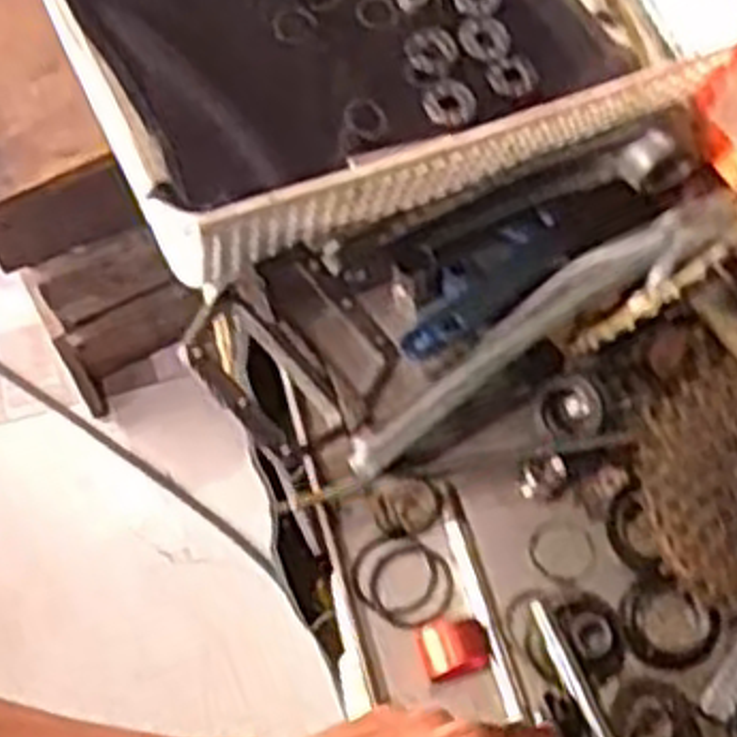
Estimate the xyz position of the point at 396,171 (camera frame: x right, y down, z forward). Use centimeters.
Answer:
(1.4, -9.5, 60.5)

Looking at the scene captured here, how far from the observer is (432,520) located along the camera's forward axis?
2.011ft

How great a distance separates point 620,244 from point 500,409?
106 millimetres

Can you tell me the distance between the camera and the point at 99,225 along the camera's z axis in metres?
1.361

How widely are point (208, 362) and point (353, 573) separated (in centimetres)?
12.7

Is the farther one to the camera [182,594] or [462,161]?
[182,594]

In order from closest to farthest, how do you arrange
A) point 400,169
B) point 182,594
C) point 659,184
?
point 400,169, point 659,184, point 182,594

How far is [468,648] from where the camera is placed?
563 millimetres

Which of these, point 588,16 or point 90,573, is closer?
point 588,16

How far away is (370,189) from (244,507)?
3.201 feet

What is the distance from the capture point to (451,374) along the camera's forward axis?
606 mm

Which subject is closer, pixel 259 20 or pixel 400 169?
pixel 400 169

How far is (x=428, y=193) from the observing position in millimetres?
650

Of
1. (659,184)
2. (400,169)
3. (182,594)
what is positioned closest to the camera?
(400,169)

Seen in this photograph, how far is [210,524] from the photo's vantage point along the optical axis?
5.076 feet

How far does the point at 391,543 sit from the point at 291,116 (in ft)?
0.807

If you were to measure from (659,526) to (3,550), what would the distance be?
118.0 centimetres

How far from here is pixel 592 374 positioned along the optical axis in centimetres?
64.0

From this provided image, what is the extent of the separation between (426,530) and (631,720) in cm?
13.5

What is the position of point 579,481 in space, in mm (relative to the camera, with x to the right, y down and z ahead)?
(107, 57, 619)

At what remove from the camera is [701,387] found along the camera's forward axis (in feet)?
1.959

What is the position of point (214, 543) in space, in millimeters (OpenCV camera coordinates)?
(-193, 221, 1546)

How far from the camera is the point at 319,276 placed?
2.085 feet
